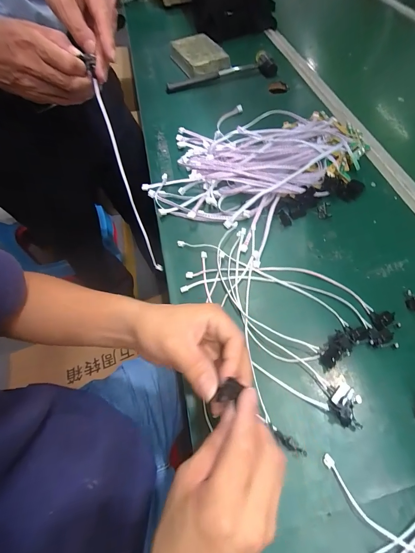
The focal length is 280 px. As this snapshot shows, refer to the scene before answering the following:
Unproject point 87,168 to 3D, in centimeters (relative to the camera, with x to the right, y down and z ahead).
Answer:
(-25.3, -24.5, 62.4)

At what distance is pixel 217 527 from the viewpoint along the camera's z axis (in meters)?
0.172

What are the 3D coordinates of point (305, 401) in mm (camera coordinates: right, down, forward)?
(111, 133, 311)

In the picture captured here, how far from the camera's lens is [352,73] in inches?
50.60

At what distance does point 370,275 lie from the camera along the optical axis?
0.367 m

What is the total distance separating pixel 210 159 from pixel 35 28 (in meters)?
0.273

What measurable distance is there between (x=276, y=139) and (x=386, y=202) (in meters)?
0.211

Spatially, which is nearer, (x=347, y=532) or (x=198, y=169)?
(x=347, y=532)

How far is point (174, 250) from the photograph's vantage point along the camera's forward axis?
0.434 metres

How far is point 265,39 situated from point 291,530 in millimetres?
1028

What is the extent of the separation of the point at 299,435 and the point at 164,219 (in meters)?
0.354

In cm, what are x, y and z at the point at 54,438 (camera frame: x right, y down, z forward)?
(-17.3, 18.2, 36.3)

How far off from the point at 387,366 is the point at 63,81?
497 mm

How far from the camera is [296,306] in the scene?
1.188 ft

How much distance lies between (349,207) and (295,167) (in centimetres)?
11.0

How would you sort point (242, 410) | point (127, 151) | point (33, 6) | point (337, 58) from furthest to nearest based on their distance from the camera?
point (337, 58)
point (127, 151)
point (33, 6)
point (242, 410)

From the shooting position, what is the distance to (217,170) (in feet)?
1.545

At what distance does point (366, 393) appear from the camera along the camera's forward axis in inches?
12.09

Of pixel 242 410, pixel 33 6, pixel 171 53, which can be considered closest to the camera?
pixel 242 410

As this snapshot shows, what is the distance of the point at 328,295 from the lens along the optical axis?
36.4 centimetres

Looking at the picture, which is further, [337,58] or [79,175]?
[337,58]

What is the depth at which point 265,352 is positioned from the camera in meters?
0.343

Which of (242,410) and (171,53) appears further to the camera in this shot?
(171,53)
